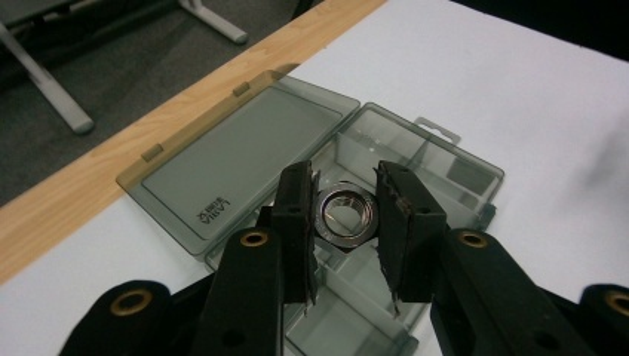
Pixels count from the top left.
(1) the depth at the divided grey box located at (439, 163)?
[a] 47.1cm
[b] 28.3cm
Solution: b
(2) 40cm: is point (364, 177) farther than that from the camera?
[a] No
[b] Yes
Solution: a
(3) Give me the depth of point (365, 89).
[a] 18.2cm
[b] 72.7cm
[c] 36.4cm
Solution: c
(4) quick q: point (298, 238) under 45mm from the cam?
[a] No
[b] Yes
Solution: a
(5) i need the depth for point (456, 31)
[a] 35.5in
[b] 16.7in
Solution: b
